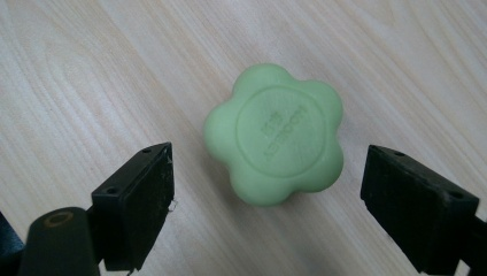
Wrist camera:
The estimated width of the green soap is 56 mm.
The camera sees the green soap at a depth of 105 mm.
